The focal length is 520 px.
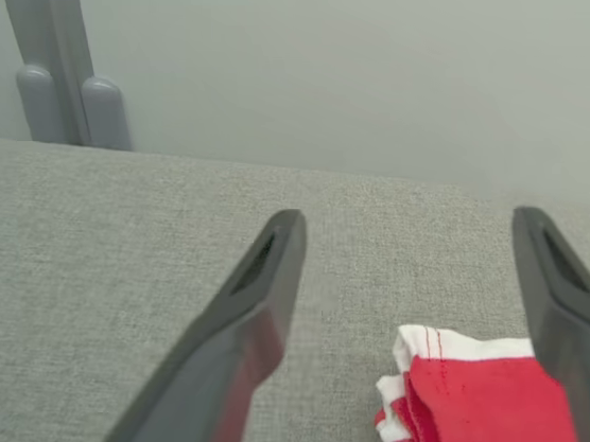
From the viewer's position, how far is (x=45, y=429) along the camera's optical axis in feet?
0.68

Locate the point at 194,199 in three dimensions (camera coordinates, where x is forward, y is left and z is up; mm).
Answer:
(309, 55, 12)

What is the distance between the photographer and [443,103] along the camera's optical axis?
57.7cm

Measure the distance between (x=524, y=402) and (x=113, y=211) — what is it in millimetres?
221

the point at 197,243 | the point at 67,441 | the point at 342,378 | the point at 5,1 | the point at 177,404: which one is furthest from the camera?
the point at 5,1

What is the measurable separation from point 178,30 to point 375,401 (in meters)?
0.45

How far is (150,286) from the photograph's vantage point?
0.26 metres

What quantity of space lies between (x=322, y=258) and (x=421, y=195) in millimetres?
92

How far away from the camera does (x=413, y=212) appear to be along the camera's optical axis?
0.32m

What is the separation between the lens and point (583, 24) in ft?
1.61

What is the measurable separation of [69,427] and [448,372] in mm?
138

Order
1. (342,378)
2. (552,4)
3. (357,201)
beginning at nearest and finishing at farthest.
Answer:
(342,378), (357,201), (552,4)

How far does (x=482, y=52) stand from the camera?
0.53m

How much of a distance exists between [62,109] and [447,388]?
0.60 meters

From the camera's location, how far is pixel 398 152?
63.3cm

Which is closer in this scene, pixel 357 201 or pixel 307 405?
pixel 307 405

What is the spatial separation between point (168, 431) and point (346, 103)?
550 mm

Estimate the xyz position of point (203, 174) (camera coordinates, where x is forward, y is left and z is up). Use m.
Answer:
(0.329, 0.054, 0.029)

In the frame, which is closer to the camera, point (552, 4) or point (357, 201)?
point (357, 201)

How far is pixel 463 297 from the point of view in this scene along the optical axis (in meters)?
0.27

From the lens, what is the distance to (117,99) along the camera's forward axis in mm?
615

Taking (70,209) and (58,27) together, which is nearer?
(70,209)

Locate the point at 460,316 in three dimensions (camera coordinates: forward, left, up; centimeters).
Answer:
(25.8, -8.3, -4.9)
